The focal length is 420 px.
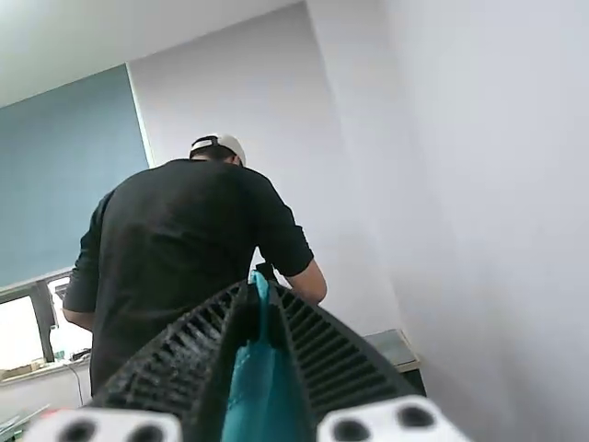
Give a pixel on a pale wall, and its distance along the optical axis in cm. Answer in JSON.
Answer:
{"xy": [460, 184], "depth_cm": 106.3}

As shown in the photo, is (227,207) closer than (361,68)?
Yes

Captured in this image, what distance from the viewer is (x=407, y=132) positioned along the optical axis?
1324 millimetres

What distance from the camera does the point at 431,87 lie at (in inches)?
42.18

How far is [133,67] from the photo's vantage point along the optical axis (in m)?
1.711

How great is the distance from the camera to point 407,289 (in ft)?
4.745

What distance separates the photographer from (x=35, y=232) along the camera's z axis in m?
2.013

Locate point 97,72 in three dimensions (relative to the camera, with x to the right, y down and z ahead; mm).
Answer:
(-857, -637, 1871)

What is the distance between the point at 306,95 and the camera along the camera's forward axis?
1532 millimetres

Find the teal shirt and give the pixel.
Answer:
(259,388)

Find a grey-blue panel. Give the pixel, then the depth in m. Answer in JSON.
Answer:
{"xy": [64, 166], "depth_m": 1.945}

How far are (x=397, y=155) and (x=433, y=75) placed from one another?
347mm

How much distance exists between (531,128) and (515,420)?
856 mm

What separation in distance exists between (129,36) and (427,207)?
1311 millimetres

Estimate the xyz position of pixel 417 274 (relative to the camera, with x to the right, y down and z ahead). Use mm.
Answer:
(423, 197, 1386)

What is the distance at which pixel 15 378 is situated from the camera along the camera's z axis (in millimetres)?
2370

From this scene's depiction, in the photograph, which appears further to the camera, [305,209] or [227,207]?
[305,209]

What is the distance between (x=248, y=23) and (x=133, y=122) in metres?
0.673

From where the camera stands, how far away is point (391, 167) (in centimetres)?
137.5

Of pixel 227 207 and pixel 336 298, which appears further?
pixel 336 298
